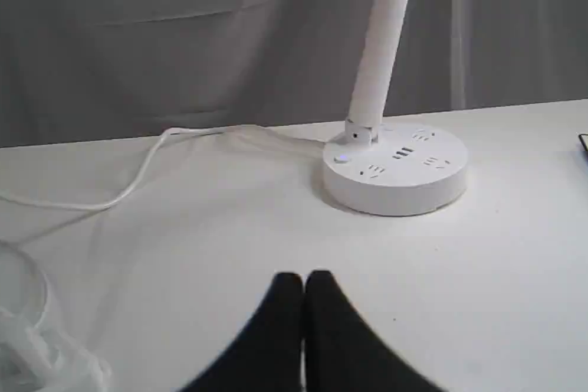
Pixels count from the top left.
gripper advance to level with the plug near (20, 354): 15.6 centimeters.
sideways offset of the plug near (20, 354) from fingertips: Left by 16.1 centimeters.
